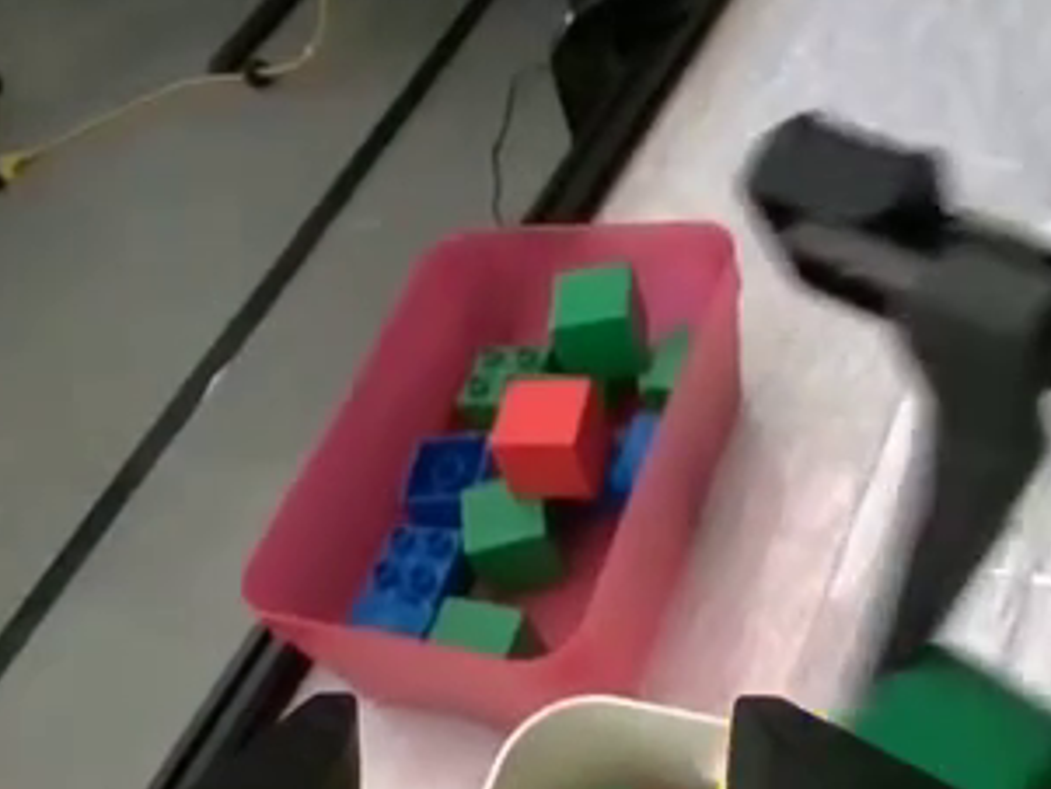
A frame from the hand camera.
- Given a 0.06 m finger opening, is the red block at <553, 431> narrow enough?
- Yep.
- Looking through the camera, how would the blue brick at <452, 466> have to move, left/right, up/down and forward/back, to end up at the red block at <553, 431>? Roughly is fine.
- 0.03 m right, 0.01 m up and 0.06 m back.
